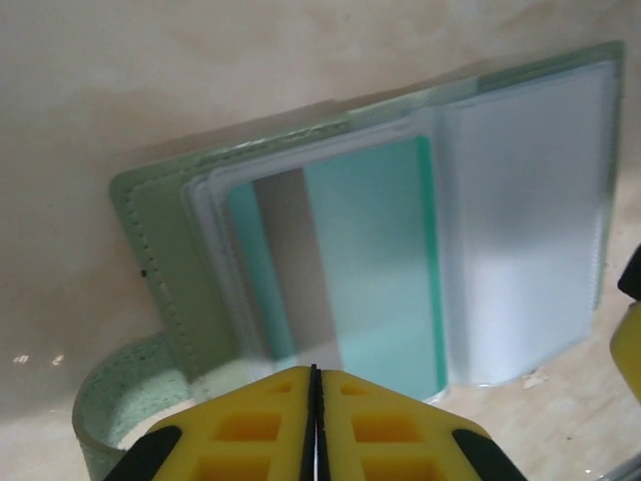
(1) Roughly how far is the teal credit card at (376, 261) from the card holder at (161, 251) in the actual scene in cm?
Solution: around 5.6 centimeters
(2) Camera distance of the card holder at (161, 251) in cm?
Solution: around 9.1 centimeters
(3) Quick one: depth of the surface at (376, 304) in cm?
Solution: around 11.4 centimeters
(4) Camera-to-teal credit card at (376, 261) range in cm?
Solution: around 10.9 centimeters
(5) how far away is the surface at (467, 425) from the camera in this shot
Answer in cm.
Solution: around 6.6 centimeters
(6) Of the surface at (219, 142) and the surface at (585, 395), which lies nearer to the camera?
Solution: the surface at (219, 142)
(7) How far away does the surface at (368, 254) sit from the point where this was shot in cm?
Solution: around 10.8 centimeters
